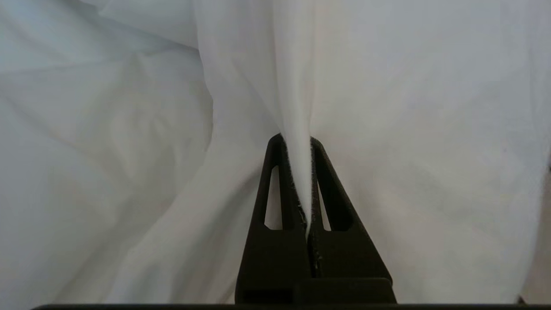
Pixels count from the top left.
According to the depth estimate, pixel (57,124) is seven inches from the camera.
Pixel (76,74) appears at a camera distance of eight inches.
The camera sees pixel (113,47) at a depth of nine inches.
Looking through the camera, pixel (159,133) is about eight inches away.
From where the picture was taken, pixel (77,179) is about seven inches away.
